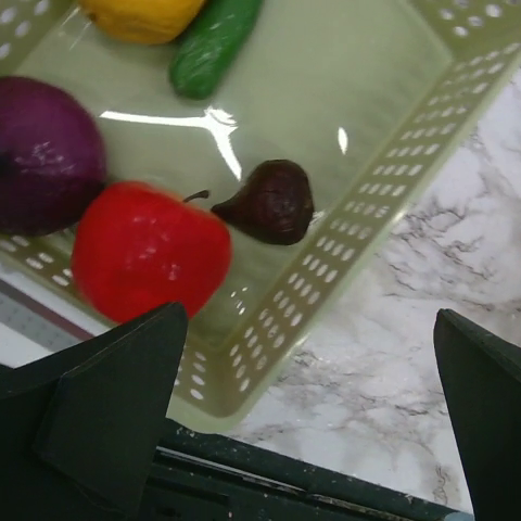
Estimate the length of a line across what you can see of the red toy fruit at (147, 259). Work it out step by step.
Physical size ≈ 7.3 cm
Endpoints: (77, 231), (217, 287)
Size in pixels = sqrt((217 - 77)^2 + (287 - 231)^2) = 151 px
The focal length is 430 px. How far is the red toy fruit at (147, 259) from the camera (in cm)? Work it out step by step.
Distance from the camera = focal length * physical size / size in pixels = 430 * 7.3 / 151 = 20.8 cm
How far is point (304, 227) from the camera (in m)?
0.254
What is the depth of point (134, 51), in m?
0.243
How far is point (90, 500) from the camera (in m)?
0.090
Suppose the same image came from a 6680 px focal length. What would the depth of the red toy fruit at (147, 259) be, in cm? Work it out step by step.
Distance from the camera = focal length * physical size / size in pixels = 6680 * 7.3 / 151 = 322.9 cm
